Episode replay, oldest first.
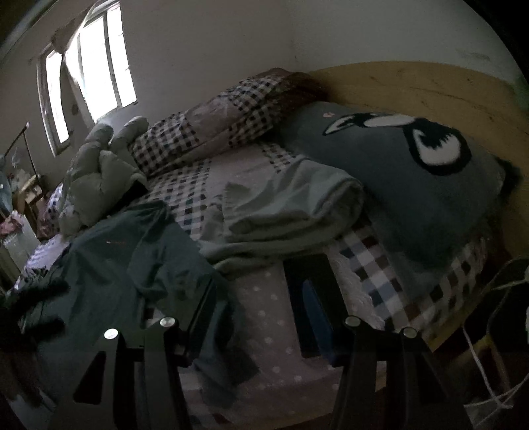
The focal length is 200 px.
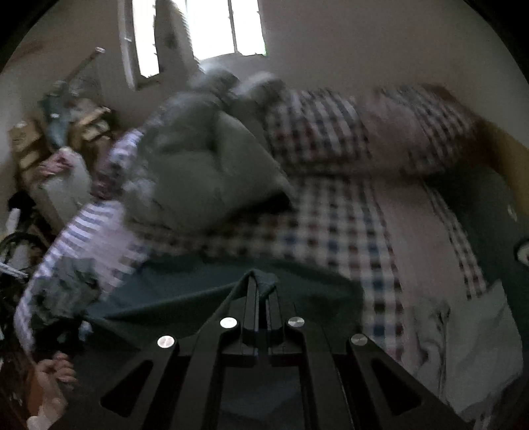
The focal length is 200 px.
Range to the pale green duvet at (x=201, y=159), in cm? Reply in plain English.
The distance between the lens and the pale green duvet at (x=201, y=159) is 42.2 cm.
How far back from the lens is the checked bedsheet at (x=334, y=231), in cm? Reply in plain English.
From the viewpoint of this photo, the checked bedsheet at (x=334, y=231) is 47.1 cm away.
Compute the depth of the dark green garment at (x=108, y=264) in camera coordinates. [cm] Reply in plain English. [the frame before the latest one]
The dark green garment at (x=108, y=264) is at a depth of 38.1 cm.
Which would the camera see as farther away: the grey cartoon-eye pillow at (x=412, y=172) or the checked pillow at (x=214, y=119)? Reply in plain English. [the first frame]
Of the grey cartoon-eye pillow at (x=412, y=172) and the checked pillow at (x=214, y=119), the more distant from the viewpoint is the checked pillow.
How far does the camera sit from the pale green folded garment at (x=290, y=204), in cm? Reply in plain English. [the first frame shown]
From the lens, the pale green folded garment at (x=290, y=204) is about 35.9 cm away.
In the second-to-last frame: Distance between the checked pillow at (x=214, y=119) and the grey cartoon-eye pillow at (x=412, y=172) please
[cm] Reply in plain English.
The grey cartoon-eye pillow at (x=412, y=172) lies at a distance from the checked pillow at (x=214, y=119) of about 85.4 cm.
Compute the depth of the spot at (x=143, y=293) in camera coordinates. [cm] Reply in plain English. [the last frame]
The spot at (x=143, y=293) appears at a camera distance of 35.4 cm.
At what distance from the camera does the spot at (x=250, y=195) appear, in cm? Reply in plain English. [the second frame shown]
In camera coordinates, the spot at (x=250, y=195) has a depth of 45.0 cm.
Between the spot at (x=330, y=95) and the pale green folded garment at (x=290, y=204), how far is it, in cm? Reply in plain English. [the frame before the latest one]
The spot at (x=330, y=95) lies at a distance from the pale green folded garment at (x=290, y=204) of about 85.2 cm.
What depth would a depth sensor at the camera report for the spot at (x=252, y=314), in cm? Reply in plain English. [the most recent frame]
The range from the camera to the spot at (x=252, y=314) is 8.3 cm.
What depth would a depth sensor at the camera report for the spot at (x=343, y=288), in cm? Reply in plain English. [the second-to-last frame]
Seen from the camera, the spot at (x=343, y=288) lies at a depth of 27.5 cm.
